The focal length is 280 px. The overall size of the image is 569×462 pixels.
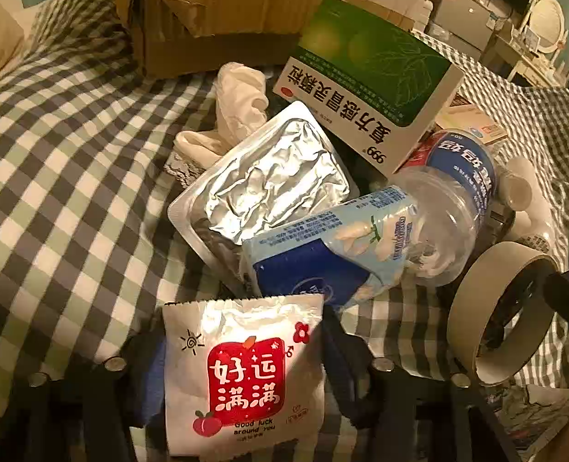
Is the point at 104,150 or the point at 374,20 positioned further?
the point at 104,150

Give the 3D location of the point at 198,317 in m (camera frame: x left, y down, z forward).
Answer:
(0.030, 0.031, 0.094)

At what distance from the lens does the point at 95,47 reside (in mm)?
177

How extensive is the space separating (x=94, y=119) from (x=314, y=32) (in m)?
0.153

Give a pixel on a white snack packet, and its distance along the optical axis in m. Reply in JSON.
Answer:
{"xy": [244, 376], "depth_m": 0.095}

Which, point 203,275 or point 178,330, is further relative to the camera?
point 203,275

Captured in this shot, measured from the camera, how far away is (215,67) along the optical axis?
222 mm

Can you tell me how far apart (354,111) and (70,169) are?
0.165m

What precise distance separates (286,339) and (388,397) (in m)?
0.048

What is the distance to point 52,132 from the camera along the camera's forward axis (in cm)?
11.4

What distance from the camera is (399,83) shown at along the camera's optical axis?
0.131m

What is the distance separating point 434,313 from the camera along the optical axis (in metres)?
0.164

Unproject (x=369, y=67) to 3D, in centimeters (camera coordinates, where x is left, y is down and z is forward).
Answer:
(-5.1, -9.1, 13.5)

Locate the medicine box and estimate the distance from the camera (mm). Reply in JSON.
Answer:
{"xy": [369, 80], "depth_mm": 139}

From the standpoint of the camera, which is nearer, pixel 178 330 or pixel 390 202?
pixel 178 330

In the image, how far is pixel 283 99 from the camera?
6.83 inches

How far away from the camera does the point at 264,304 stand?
4.01 inches

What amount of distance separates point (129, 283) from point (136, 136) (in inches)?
3.96

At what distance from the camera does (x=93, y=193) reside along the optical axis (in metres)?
0.125
